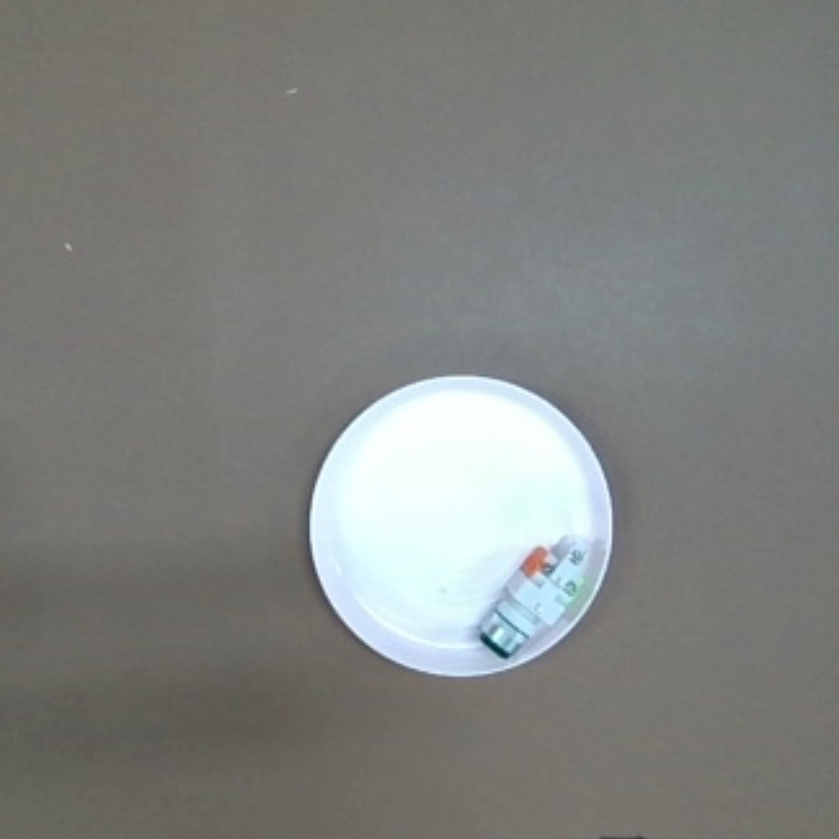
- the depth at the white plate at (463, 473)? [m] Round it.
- Approx. 0.62 metres.
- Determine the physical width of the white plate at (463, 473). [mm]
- Approx. 184 millimetres.
